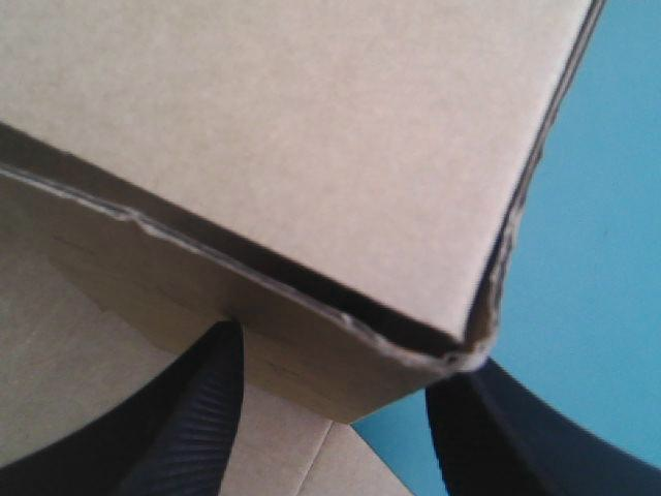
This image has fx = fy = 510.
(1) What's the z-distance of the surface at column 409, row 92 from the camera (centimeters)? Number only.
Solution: 8.6
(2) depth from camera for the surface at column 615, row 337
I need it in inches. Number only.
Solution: 10.3
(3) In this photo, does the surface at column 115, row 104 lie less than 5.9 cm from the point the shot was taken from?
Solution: nope
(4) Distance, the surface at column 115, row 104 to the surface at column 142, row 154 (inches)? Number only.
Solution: 0.4
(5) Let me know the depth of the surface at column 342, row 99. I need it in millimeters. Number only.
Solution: 86
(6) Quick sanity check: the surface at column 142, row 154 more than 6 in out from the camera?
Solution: nope
